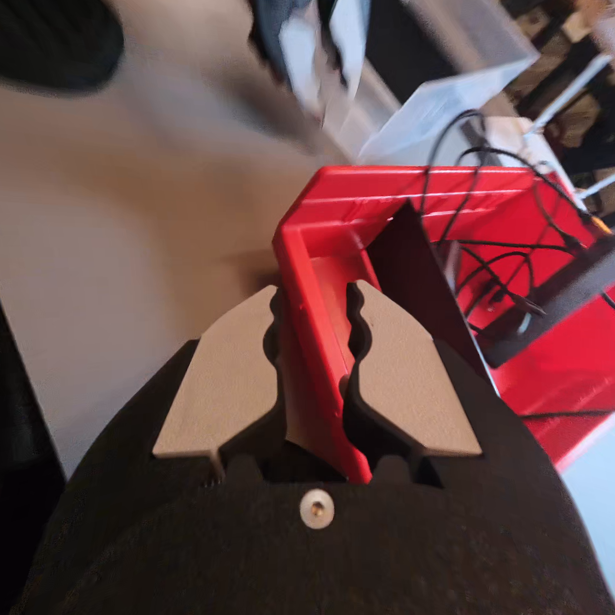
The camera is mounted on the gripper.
### Depth reading at the spot at pixel (x=162, y=590)?
0.042m

### Estimate the distance that separates the spot at pixel (x=89, y=312) and the spot at pixel (x=250, y=379).
0.181m

### Depth order question: does the spot at pixel (x=413, y=248) come after the spot at pixel (x=250, y=379) going away from the camera? Yes or no?
yes

